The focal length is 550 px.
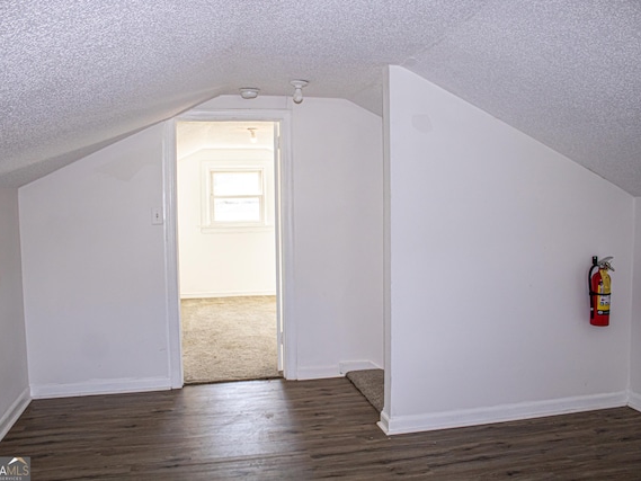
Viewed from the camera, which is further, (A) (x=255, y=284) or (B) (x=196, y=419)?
(A) (x=255, y=284)

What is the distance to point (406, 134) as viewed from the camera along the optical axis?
2.91 meters

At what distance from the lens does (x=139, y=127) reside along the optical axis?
3381 mm

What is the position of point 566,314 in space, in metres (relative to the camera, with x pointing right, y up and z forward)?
(1.44, -0.43, 3.21)

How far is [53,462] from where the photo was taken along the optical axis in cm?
267

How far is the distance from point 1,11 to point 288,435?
246 centimetres

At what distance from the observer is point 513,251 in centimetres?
309

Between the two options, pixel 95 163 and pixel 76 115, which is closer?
pixel 76 115

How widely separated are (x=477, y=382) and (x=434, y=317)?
47cm

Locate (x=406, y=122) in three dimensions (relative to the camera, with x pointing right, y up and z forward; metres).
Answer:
(0.45, 0.63, 2.91)

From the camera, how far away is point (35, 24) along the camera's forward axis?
122cm

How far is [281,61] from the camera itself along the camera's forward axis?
2.74m

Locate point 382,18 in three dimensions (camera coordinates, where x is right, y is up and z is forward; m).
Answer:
(0.24, 0.86, 2.13)

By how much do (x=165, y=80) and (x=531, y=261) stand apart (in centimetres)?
218

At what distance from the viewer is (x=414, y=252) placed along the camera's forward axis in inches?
116

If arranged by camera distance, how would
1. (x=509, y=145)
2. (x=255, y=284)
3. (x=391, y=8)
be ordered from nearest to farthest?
1. (x=391, y=8)
2. (x=509, y=145)
3. (x=255, y=284)

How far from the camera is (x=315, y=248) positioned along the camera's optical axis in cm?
389

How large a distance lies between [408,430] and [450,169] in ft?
4.74

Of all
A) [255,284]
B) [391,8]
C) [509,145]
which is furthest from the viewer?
[255,284]

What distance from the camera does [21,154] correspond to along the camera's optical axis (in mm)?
2402

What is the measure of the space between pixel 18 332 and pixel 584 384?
11.3ft

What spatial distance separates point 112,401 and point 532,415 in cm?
259

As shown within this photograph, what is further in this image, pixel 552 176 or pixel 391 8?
pixel 552 176
